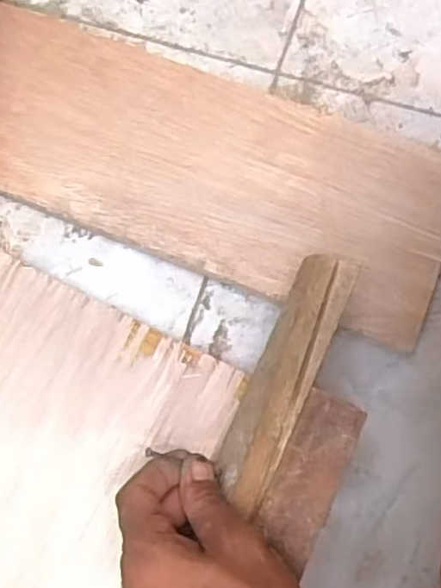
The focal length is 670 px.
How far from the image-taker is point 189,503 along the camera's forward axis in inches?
14.33

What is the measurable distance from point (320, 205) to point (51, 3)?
27.6 centimetres

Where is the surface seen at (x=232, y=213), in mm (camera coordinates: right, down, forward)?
(9, -58, 477)

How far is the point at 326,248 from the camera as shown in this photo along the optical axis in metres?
0.470

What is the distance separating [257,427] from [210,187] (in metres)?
0.182

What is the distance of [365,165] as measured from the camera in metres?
0.488

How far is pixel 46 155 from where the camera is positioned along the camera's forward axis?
486 millimetres

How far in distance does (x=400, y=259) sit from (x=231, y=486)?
0.646ft

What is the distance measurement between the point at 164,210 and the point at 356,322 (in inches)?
6.07

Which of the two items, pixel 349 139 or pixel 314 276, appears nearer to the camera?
pixel 314 276

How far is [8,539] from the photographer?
425 mm

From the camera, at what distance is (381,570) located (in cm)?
42.9

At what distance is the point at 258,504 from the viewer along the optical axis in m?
0.370

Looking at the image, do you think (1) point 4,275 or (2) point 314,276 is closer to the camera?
(2) point 314,276

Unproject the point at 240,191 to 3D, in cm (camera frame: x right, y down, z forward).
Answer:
(1.4, -7.4, 48.1)

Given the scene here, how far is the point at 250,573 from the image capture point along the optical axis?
0.314 meters

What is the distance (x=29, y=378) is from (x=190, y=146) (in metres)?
0.202

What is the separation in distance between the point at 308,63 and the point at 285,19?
1.77 inches

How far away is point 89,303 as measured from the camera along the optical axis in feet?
1.502

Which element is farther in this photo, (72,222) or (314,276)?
(72,222)

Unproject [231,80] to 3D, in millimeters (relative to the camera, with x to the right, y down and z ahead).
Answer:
(8, -165, 510)
